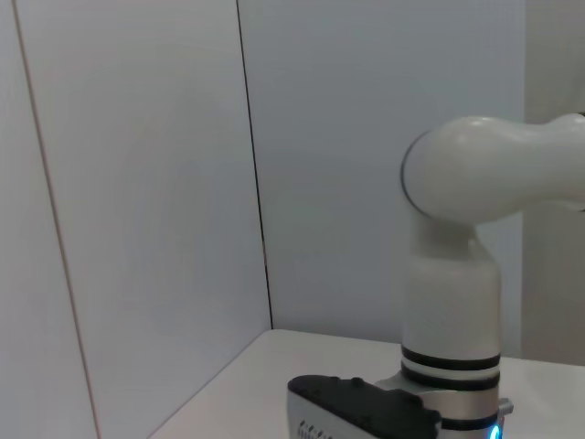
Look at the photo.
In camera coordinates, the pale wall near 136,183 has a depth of 616 mm.
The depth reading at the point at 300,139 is 835 mm.
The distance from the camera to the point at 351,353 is 817 mm.
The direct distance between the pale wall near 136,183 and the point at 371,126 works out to 351 mm.
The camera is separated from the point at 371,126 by 796 mm.
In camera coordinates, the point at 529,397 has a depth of 677 mm.
